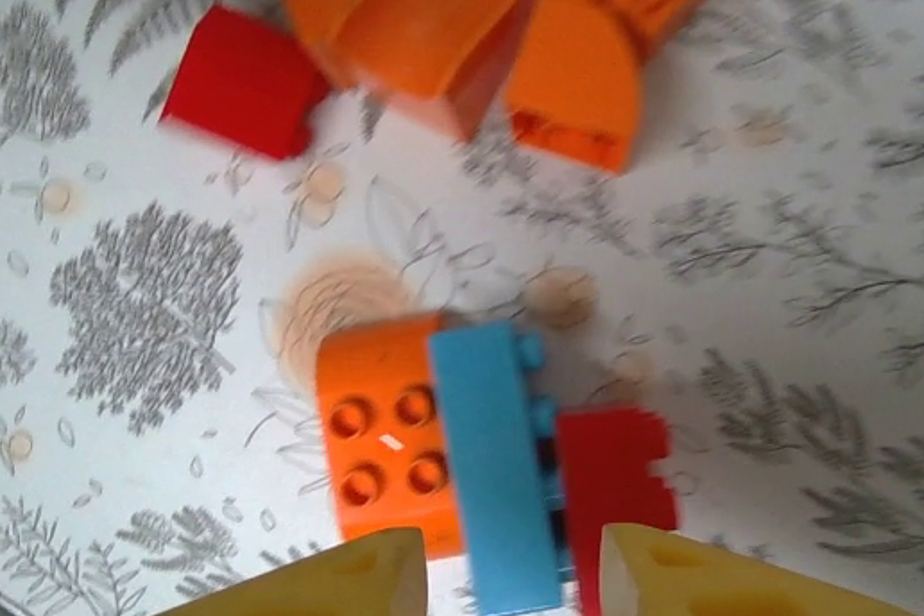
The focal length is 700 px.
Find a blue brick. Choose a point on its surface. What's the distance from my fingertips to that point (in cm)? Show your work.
Where the fingertips would meet: at (515, 557), depth ≈ 9.3 cm
Blue brick: at (495, 425), depth ≈ 15.4 cm
Forward = object depth − fingertip depth = 15.4 − 9.3 = 6.1 cm
Right of the fingertips ≈ -0.4 cm
Down from the fingertips ≈ -0.6 cm
Straight-line distance = √(forward² + right² + down²) = √(6.1² + (-0.4)² + (-0.6)²) = 6.1 cm
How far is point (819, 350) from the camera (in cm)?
17.9
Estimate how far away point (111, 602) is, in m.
0.190
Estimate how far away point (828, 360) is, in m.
0.179
